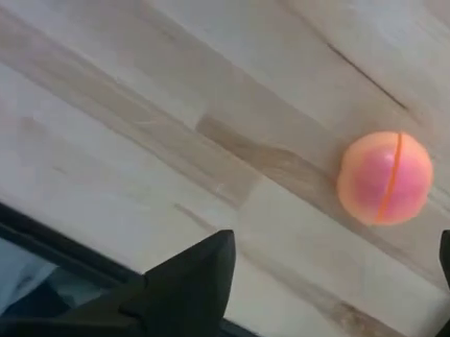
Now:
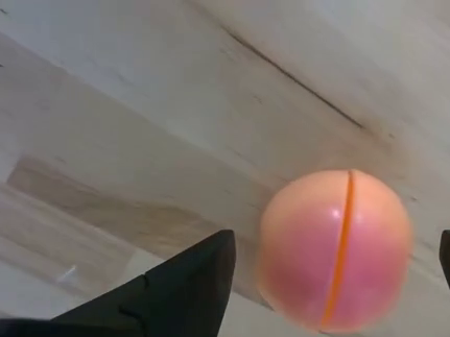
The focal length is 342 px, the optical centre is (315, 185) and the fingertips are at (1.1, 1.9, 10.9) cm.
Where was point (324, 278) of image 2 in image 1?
[382, 188]
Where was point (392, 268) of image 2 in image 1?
[419, 190]
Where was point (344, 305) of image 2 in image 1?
[391, 206]
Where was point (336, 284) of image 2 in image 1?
[389, 192]
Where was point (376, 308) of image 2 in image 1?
[409, 212]
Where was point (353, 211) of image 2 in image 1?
[401, 152]
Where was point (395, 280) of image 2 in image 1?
[421, 198]
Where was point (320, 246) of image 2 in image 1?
[381, 170]
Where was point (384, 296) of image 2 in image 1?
[412, 205]
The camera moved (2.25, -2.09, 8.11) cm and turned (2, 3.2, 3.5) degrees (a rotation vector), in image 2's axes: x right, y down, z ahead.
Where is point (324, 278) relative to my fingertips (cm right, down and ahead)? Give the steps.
In image 1: (382, 188)
Lens distortion: small
Corrected for the turn = (382, 188) rotated by (-2, -3.2, -3.5) degrees = (363, 196)
Shift in y = 196 - 278 = -82 px
Pixels from centre = 196 - 185 = 11 px
Depth = (focal length * move down - pixels from centre * move ahead) / shift = (342 * (-2.09) - 11 * 8.11) / (-82) = (-714.78 - 89.21) / (-82) = -803.99 / (-82) = 9.8 cm
Right of the camera = (x - centre x) * depth / focal length = (324 - 315) * 9.8 / 342 = 0.3 cm
Down from the camera = (y - centre y) * depth / focal length = (278 - 185) * 9.8 / 342 = 2.7 cm
Offset = (right, down, depth) - fingertips = (0.3, 2.7, 9.8) - (1.1, 1.9, 10.9) = (-0.8, 0.8, -1.1) cm
Is that point where the fingertips would close? yes
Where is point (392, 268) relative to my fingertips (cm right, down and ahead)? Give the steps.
In image 1: (419, 190)
Lens distortion: small
Corrected for the turn = (419, 190) rotated by (-2, -3.2, -3.5) degrees = (399, 196)
Shift in y = 196 - 268 = -72 px
Pixels from centre = 196 - 185 = 11 px
Depth = (focal length * move down - pixels from centre * move ahead) / shift = (342 * (-2.09) - 11 * 8.11) / (-72) = (-714.78 - 89.21) / (-72) = -803.99 / (-72) = 11.2 cm
Right of the camera = (x - centre x) * depth / focal length = (392 - 315) * 11.2 / 342 = 2.5 cm
Down from the camera = (y - centre y) * depth / focal length = (268 - 185) * 11.2 / 342 = 2.7 cm
Offset = (right, down, depth) - fingertips = (2.5, 2.7, 11.2) - (1.1, 1.9, 10.9) = (1.4, 0.8, 0.3) cm
Is that point where the fingertips would close? yes
